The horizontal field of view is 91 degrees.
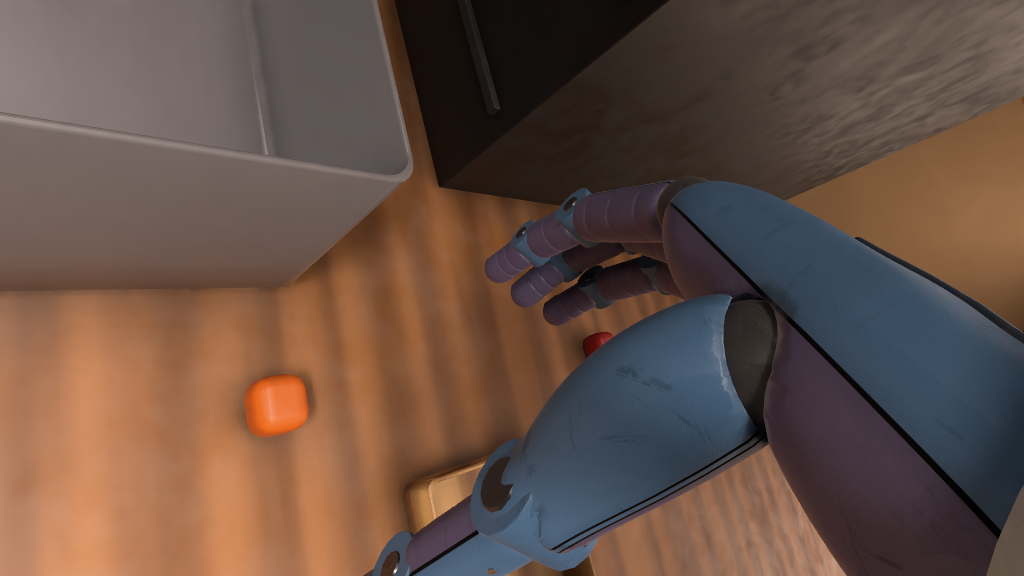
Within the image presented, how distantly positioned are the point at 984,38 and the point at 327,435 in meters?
0.629

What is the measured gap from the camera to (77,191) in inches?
7.09

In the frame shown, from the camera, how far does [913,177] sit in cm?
124.7

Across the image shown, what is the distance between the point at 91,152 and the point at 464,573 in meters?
0.171

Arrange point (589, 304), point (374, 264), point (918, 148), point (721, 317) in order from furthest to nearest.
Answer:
point (918, 148) → point (374, 264) → point (589, 304) → point (721, 317)

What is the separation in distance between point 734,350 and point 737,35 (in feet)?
1.144

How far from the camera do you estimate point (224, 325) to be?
0.994ft

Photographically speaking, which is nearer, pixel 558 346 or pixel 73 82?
pixel 73 82

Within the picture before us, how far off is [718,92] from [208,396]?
0.430 metres

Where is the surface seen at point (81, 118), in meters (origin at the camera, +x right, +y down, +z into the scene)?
(-0.241, -0.095, 0.286)

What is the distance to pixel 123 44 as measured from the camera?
1.031 ft

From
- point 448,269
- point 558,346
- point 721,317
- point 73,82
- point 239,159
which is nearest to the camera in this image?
point 721,317

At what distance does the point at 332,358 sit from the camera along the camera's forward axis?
0.341 metres

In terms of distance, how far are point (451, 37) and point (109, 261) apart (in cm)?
32.2

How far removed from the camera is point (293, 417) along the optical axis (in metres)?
0.284

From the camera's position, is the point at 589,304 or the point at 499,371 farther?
the point at 499,371

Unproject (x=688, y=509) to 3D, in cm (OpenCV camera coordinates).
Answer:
(19.2, 24.1, 55.4)

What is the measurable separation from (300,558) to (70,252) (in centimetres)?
19.6

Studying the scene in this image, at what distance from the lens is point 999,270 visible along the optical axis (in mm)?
1142

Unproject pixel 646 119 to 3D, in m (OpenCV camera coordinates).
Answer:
(0.115, -0.144, 0.436)

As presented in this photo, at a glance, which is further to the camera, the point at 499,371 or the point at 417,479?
the point at 499,371

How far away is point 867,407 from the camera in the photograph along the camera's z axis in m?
0.063

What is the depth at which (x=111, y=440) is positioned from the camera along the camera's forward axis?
251 millimetres
